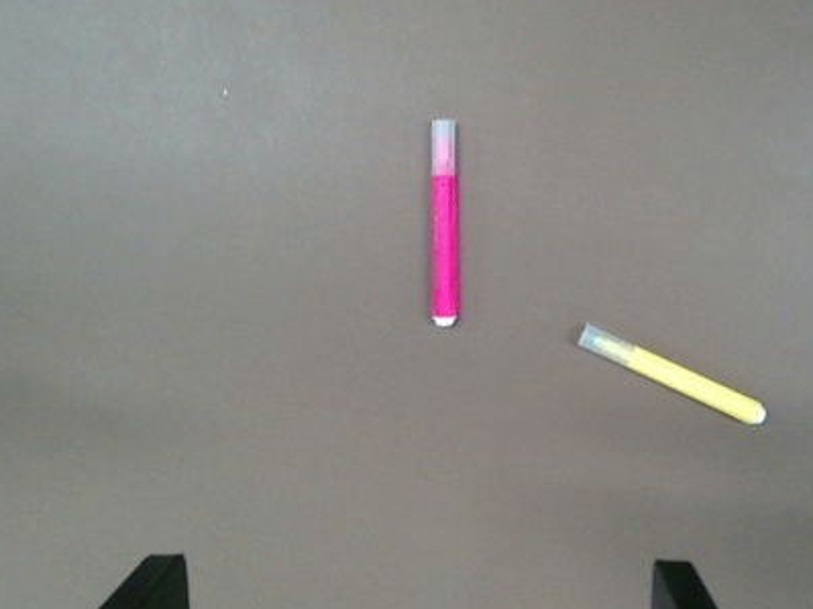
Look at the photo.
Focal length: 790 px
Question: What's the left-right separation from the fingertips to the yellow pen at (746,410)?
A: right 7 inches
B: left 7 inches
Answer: A

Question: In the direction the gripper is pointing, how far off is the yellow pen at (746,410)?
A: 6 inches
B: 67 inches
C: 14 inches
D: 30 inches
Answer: C

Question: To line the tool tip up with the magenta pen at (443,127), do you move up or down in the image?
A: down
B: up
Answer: B

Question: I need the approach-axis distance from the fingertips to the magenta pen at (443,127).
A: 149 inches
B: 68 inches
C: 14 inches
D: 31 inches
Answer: C

